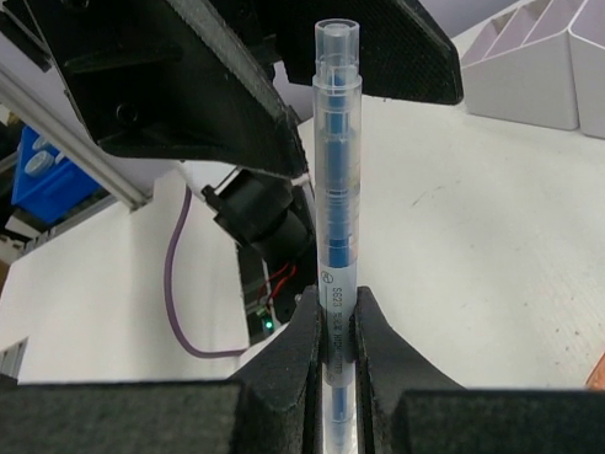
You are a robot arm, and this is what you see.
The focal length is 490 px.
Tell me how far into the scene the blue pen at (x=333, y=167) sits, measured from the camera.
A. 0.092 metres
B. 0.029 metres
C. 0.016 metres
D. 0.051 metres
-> A.
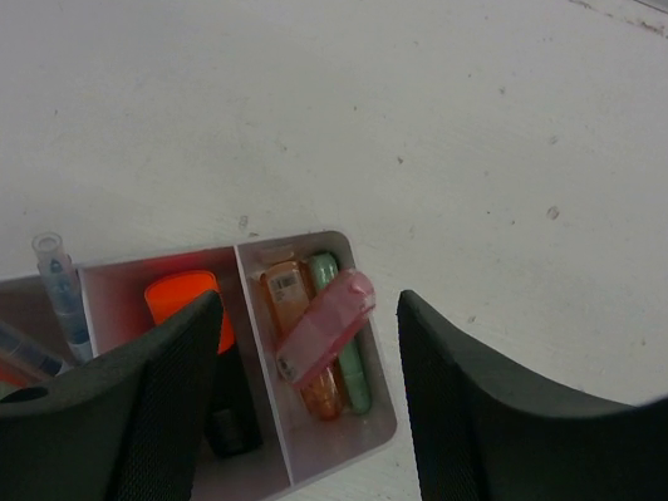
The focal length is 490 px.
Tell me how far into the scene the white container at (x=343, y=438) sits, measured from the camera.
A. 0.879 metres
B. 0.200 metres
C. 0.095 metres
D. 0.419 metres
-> B.
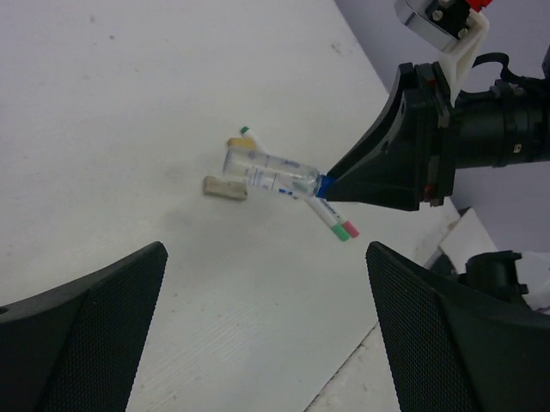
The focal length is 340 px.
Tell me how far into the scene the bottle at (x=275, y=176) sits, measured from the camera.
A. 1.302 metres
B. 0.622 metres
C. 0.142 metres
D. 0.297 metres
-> D.
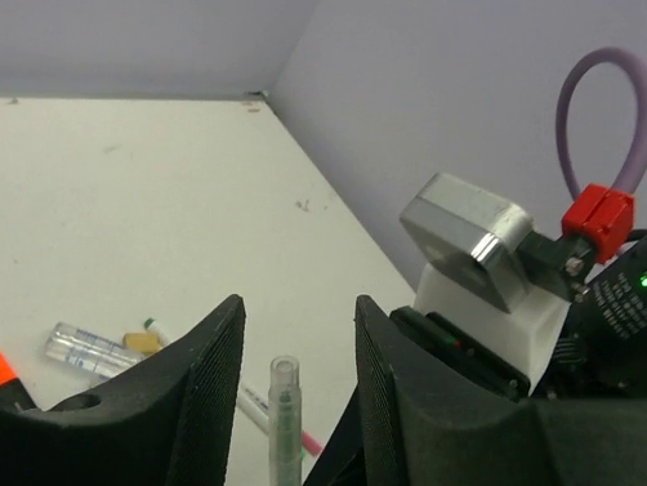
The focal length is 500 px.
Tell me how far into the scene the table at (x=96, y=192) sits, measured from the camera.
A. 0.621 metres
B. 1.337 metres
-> A.
